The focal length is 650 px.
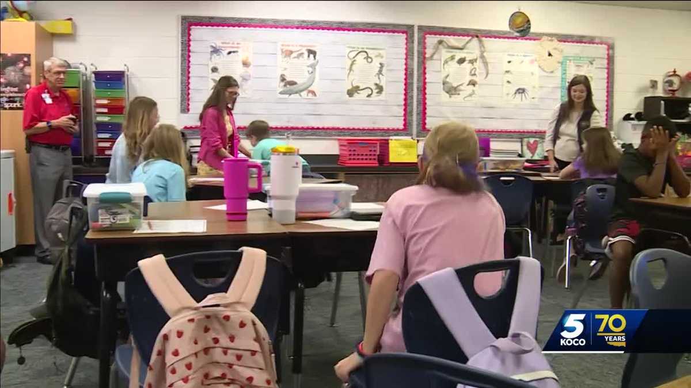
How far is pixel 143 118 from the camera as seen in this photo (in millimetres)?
3533

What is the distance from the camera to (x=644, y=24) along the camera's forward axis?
2334 millimetres

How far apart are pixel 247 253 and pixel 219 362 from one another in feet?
0.87

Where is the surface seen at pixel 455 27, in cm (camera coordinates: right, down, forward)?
(68, -103, 400)

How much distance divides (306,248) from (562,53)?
1382mm

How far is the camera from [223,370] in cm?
142

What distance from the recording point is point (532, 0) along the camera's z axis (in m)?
2.77

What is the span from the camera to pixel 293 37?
5406mm

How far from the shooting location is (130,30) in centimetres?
504

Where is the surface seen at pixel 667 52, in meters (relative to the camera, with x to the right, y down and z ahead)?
(1.11, -0.49, 2.24)

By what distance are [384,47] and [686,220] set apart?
353 cm

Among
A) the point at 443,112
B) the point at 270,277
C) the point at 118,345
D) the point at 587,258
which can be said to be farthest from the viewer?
the point at 443,112

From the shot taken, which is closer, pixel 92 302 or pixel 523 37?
pixel 92 302

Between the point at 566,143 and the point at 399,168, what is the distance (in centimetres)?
92

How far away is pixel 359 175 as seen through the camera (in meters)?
3.51

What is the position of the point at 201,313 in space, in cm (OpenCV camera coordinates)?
(-31, 26, 142)

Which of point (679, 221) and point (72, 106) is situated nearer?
point (679, 221)

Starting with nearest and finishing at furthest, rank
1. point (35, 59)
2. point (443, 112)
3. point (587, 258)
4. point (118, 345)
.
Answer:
point (118, 345) → point (587, 258) → point (443, 112) → point (35, 59)

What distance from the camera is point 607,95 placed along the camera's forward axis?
2318mm

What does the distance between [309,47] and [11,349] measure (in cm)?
340

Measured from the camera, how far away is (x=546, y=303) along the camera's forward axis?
1.91 m

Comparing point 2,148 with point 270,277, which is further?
point 2,148

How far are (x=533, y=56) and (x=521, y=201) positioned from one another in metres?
0.62
